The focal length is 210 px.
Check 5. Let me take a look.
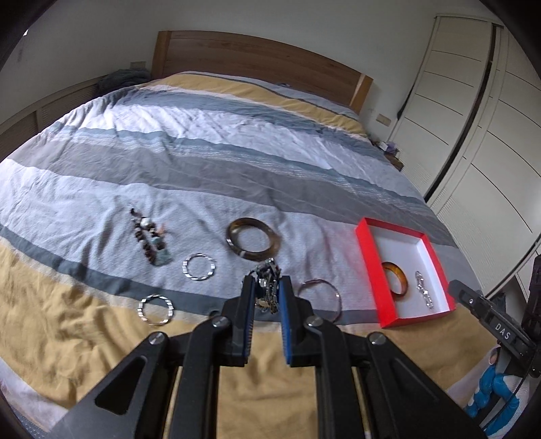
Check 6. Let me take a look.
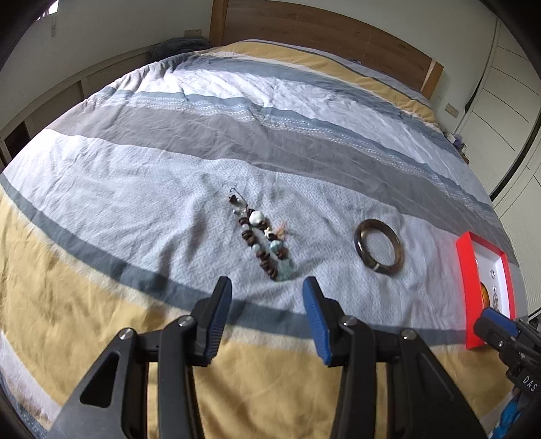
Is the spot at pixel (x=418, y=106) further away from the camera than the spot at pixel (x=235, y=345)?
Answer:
yes
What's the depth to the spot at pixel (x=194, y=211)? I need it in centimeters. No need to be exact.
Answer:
22 cm
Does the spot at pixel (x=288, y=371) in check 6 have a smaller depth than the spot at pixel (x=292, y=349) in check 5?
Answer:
no
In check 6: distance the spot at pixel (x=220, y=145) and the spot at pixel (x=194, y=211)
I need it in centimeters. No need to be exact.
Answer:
14 cm
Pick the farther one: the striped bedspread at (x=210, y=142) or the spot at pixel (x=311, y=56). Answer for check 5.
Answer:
the spot at pixel (x=311, y=56)
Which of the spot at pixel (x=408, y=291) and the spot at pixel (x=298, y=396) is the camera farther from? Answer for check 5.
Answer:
the spot at pixel (x=408, y=291)
